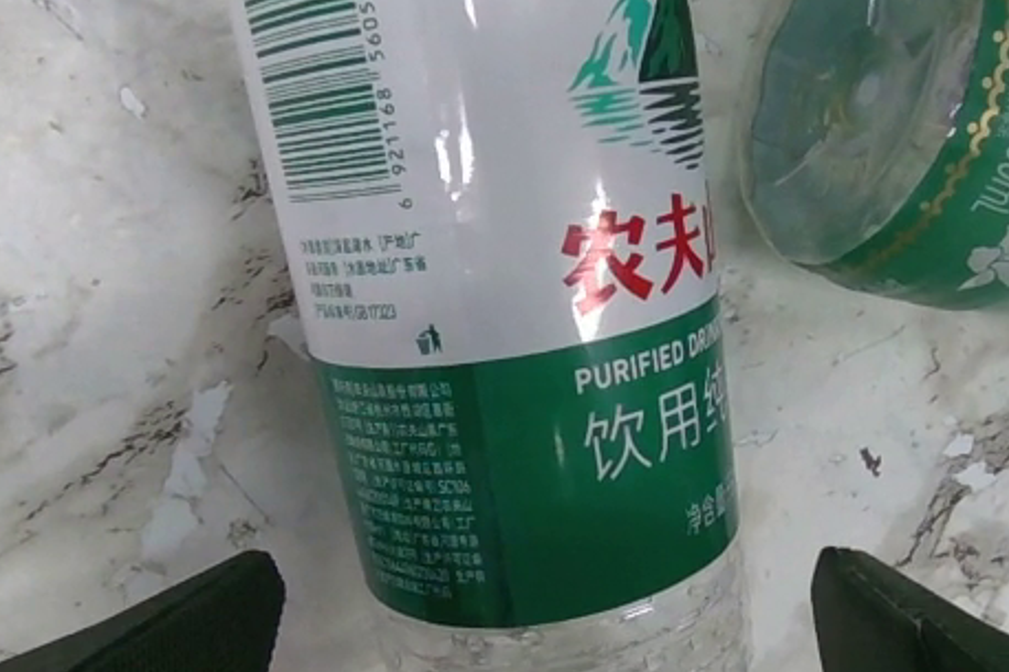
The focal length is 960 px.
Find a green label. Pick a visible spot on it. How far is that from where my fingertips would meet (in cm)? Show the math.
Where the fingertips would meet: pixel (543, 569), depth ≈ 14.9 cm
Green label: pixel (538, 483), depth ≈ 12.5 cm
Ahead = object depth - fingertip depth = 12.5 - 14.9 = -2.4 cm
Right of the fingertips ≈ 0.1 cm
Down from the fingertips ≈ -1.4 cm
Total distance = √(ahead² + right² + down²) = √((-2.4)² + 0.1² + (-1.4)²) = 2.8 cm
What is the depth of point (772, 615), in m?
0.23
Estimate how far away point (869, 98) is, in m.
0.15
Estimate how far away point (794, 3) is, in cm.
17.2
